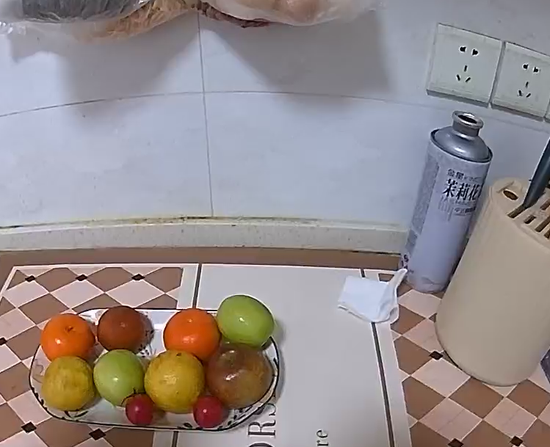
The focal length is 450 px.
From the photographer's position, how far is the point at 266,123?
0.567 metres

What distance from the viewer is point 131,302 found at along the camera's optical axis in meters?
0.569

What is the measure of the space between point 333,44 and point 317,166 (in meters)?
0.172

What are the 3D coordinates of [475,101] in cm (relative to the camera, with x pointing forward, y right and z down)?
(53.7, 25.9, -17.1)

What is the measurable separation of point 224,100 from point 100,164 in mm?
190

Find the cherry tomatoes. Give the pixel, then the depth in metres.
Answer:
[140, 409], 0.393 metres

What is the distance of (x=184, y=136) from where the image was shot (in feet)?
1.872

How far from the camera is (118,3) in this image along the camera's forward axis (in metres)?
0.387

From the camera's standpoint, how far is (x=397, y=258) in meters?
0.674

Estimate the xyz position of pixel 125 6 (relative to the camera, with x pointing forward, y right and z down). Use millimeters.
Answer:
(397, -133, -223)

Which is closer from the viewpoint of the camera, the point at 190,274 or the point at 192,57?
the point at 192,57

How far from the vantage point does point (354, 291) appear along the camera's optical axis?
23.37 inches

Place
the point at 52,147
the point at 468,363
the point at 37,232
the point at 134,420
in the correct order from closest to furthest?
the point at 134,420, the point at 468,363, the point at 52,147, the point at 37,232

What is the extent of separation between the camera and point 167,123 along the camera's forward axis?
55.9cm

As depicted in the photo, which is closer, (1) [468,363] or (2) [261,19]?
(2) [261,19]

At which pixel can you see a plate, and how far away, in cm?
(266,408), 45.4 cm

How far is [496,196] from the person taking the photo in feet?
1.478

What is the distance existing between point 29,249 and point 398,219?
1.867 ft

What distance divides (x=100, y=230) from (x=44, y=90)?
0.748 feet
